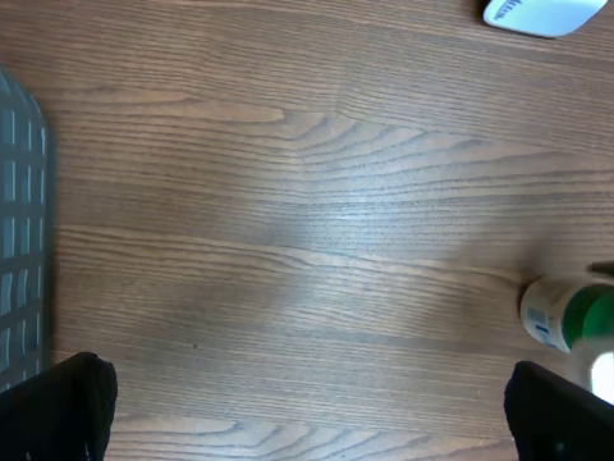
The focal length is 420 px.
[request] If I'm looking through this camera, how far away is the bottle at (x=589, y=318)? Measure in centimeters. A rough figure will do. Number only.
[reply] 30
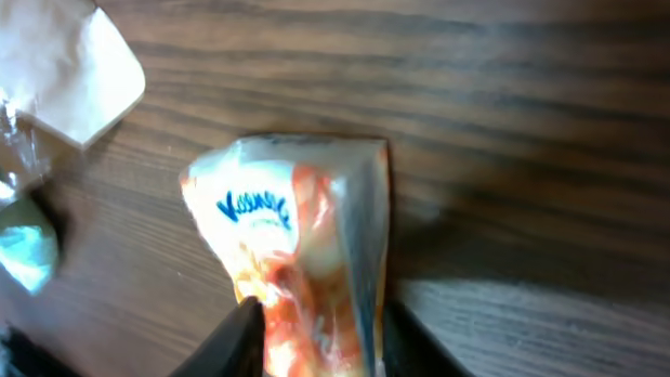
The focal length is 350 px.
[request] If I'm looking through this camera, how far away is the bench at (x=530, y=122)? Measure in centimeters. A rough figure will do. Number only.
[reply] 7
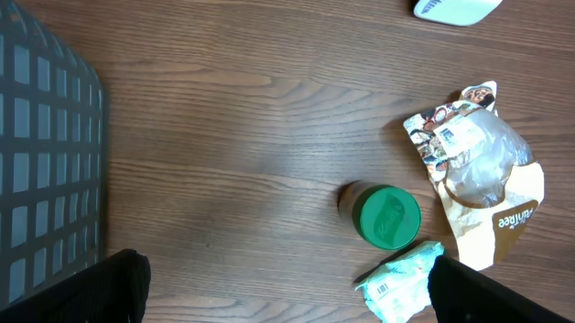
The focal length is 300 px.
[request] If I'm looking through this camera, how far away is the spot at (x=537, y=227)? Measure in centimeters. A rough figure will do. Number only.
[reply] 41
